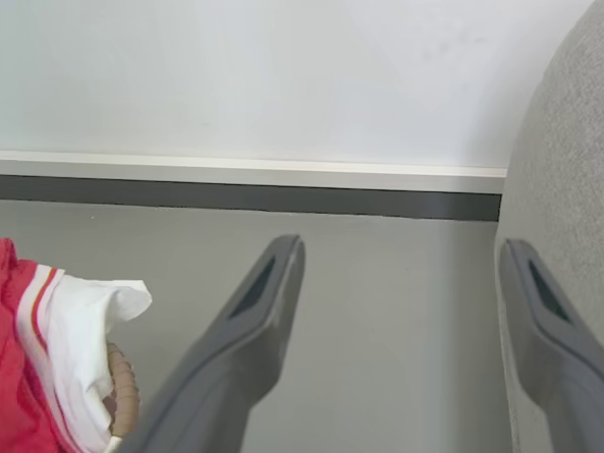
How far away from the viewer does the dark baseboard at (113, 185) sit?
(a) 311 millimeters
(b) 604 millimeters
(b) 604 millimeters
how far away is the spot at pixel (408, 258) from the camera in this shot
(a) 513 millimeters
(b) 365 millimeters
(a) 513 millimeters
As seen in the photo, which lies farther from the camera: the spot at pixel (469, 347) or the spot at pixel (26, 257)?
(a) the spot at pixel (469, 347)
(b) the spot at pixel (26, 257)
(b) the spot at pixel (26, 257)
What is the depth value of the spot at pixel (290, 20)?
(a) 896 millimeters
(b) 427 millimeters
(b) 427 millimeters
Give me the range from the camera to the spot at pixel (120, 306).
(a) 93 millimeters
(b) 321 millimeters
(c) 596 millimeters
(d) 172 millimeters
(b) 321 millimeters
